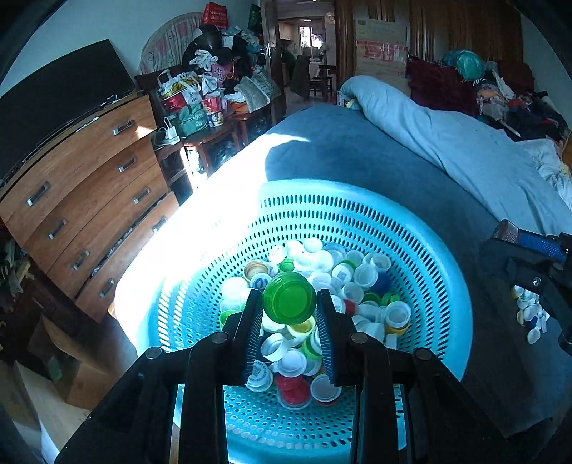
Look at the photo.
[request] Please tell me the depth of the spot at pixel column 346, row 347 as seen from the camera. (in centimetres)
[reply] 7.2 centimetres.
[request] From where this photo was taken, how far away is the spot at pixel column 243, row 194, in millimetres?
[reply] 282 millimetres.
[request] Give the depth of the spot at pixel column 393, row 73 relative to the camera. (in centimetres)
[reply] 100.0 centimetres.
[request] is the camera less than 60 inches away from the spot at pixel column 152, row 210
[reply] Yes.
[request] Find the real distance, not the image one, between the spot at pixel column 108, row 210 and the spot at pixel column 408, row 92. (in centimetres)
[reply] 177.8 centimetres.
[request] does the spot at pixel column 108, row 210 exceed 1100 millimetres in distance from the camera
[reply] No.
